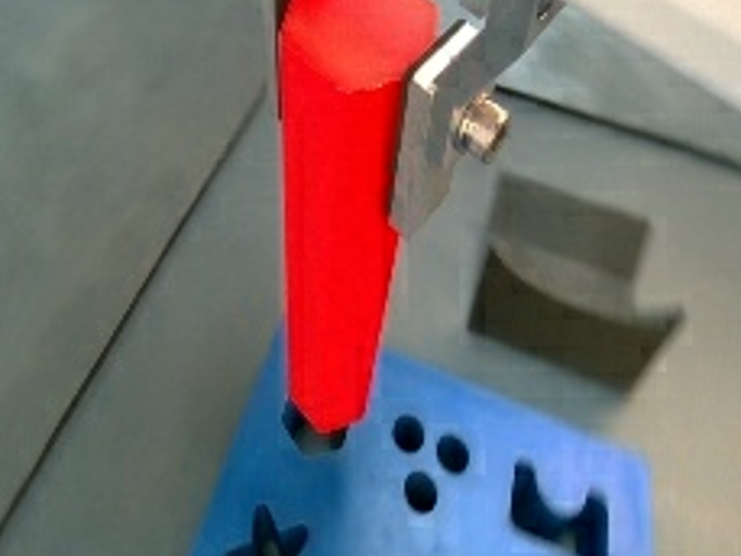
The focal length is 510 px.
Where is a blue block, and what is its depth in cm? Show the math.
Pixel: (512, 541)
Edges: (215, 497), (648, 497)
Span in pixels = 648 − 215 = 433 px
Actual span ≈ 24.0 cm
Depth = focal length × actual span ÷ span in pixels = 510 × 24.0 ÷ 433 = 28.3 cm
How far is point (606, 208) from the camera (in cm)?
40.0
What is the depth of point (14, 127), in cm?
34.5
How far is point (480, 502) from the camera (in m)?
0.277
